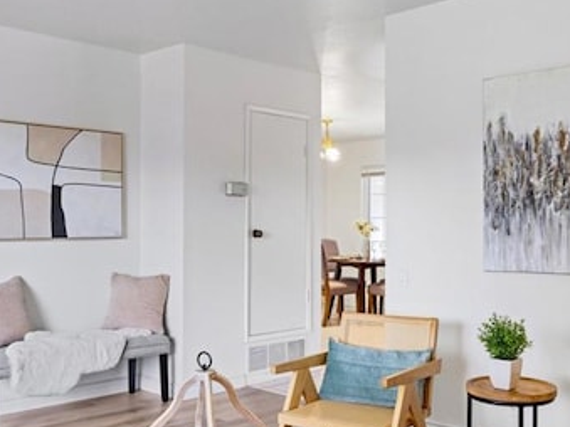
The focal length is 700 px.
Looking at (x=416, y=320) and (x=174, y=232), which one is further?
(x=174, y=232)

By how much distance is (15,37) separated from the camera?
4.64 m

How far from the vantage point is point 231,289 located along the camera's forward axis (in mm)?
5241

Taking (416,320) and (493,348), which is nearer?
(493,348)

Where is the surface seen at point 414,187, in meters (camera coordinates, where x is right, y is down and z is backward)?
(0.74, -0.15, -4.03)

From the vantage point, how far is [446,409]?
3.85 meters

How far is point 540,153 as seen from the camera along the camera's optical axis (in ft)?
11.4

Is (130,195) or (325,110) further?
(325,110)

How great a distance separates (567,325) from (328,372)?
119 cm

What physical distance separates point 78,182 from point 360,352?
8.25ft

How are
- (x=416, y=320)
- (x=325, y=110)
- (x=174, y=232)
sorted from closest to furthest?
(x=416, y=320) → (x=174, y=232) → (x=325, y=110)

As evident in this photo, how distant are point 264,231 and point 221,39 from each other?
1500mm

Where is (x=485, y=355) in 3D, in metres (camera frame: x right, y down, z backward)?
(1.06, 0.75, -3.66)

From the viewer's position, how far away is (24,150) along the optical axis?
15.3 feet

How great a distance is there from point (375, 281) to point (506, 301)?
5148mm

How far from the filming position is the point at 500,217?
11.9ft

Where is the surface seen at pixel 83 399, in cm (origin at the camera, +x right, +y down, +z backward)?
(-139, 128, -484)

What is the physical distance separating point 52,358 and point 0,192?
3.76 feet

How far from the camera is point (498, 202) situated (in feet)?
11.9

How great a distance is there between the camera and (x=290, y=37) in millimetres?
4759

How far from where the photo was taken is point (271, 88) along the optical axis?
18.3ft

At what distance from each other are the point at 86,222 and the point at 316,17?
212cm

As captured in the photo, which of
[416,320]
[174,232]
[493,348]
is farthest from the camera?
[174,232]
